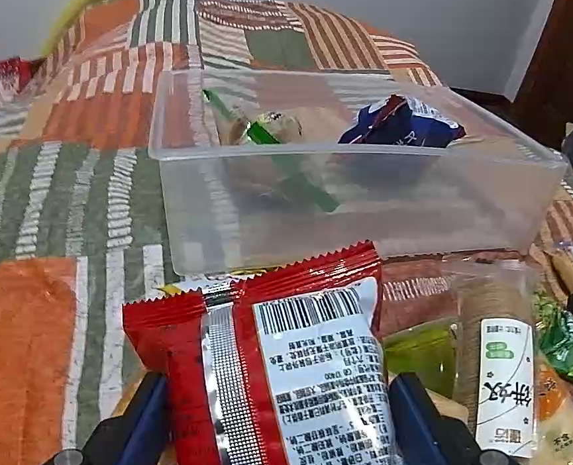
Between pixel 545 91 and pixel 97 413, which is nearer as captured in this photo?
pixel 97 413

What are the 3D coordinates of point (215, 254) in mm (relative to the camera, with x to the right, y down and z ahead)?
(-37, 11, 209)

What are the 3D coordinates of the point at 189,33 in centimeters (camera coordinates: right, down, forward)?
(-13.9, -29.3, 53.3)

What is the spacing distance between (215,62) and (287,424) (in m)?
0.517

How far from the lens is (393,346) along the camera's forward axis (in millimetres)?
163

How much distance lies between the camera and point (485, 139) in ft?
0.975

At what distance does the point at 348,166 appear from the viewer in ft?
0.632

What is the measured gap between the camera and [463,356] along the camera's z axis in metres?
0.153

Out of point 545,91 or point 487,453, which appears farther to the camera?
point 545,91

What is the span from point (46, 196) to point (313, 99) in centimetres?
21.9

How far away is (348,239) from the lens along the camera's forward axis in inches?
8.92

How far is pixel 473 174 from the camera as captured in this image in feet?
0.707

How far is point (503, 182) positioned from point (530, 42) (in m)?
2.284

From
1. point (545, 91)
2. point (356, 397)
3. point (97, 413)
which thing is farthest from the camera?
point (545, 91)

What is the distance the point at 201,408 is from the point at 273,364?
0.023m

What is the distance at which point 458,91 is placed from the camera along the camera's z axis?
2.024 meters

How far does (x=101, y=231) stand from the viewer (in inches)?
9.41

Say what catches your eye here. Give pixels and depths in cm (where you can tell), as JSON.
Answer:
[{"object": "patchwork bedspread", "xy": [4, 352], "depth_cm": 17.6}, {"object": "green-striped wrapped snack", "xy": [276, 140]}, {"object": "clear plastic bin", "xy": [349, 206]}, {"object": "red snack bag", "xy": [283, 431], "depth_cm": 9.2}, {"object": "blue packet", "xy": [399, 126], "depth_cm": 27.7}, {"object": "white label", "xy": [501, 371], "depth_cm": 13.8}]
